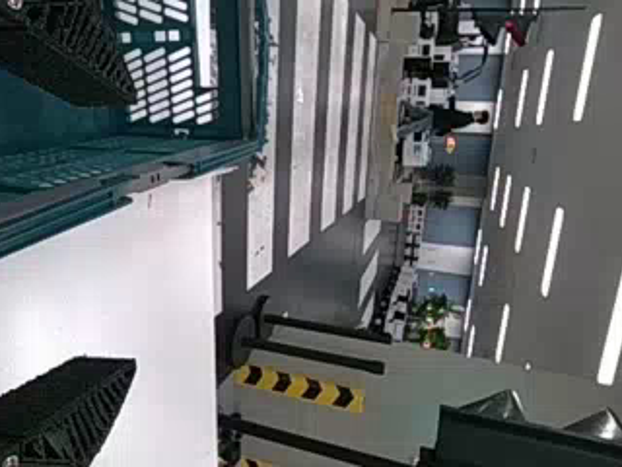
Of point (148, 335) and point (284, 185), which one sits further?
point (284, 185)

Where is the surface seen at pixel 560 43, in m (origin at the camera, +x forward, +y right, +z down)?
(6.884, 4.025, -3.067)

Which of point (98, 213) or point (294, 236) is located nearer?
point (98, 213)

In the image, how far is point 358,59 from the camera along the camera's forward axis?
4885 mm

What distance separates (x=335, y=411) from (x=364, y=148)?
4158mm

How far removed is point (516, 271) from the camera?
8031 millimetres

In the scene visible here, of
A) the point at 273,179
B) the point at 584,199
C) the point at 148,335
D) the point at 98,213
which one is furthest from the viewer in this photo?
the point at 584,199

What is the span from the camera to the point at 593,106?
16.474 ft

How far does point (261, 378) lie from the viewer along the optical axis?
2570mm

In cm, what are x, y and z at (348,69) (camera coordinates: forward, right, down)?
(452.7, 40.2, -176.7)

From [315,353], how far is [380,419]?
51.2 cm

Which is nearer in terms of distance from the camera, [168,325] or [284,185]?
[168,325]

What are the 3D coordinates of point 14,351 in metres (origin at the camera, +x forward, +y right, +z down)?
(0.340, -0.247, 0.098)

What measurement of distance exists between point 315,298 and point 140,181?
4.17m

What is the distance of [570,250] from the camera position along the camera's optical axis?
5174 mm

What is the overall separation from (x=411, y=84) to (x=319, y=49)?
5.64 metres

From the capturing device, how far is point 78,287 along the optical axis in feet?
1.30

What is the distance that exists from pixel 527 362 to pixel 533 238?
2.04 metres

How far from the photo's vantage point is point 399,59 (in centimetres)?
729.1

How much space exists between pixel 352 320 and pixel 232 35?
6.67m

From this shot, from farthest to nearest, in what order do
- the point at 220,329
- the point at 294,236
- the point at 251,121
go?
the point at 294,236 → the point at 220,329 → the point at 251,121

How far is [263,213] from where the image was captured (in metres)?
2.75

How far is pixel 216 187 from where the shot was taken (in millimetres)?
2109
